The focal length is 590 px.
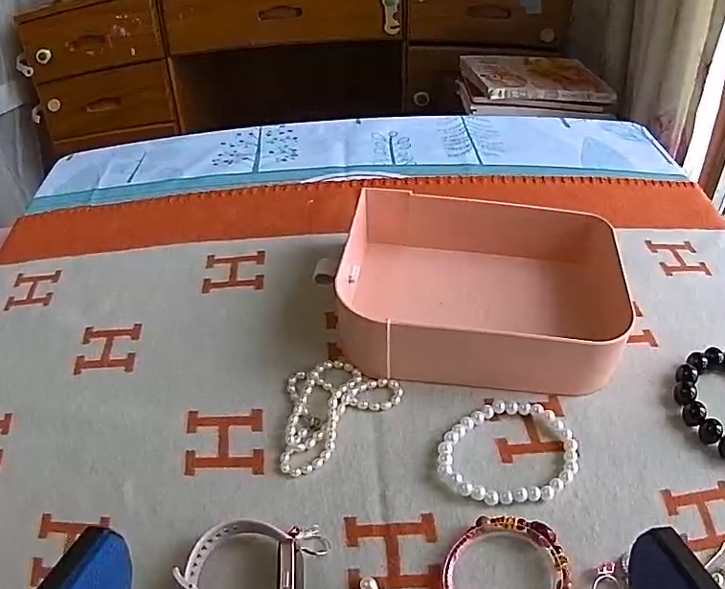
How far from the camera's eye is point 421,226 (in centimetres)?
42.4

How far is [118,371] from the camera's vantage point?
14.13 inches

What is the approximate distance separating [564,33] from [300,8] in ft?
1.787

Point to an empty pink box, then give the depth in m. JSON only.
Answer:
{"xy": [478, 301], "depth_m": 0.391}

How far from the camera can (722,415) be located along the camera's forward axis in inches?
12.39

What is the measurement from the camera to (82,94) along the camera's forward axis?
1175mm

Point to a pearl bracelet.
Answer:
[507,449]

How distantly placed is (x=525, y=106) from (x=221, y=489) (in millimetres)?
860

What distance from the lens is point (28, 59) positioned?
1095 millimetres

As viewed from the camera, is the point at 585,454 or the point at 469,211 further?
the point at 469,211

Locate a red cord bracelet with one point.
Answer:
(507, 568)

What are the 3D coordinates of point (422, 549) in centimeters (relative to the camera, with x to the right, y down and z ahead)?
(2.9, 12.3, 26.6)

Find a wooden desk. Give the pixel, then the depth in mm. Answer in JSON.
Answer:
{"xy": [291, 23], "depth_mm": 1108}

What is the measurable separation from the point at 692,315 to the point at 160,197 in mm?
453

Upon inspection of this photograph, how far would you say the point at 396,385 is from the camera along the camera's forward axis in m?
0.339

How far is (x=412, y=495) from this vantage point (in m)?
0.289

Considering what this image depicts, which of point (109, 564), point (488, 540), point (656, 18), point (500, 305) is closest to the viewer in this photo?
point (109, 564)

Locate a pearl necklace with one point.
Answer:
(325, 410)

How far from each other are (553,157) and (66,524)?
512mm

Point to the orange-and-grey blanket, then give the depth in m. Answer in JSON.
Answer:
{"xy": [71, 464], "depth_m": 0.307}

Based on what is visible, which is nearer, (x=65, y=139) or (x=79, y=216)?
(x=79, y=216)

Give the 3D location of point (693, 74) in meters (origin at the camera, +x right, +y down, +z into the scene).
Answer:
(0.463, -0.327, 0.700)

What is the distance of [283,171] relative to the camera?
53.4 centimetres
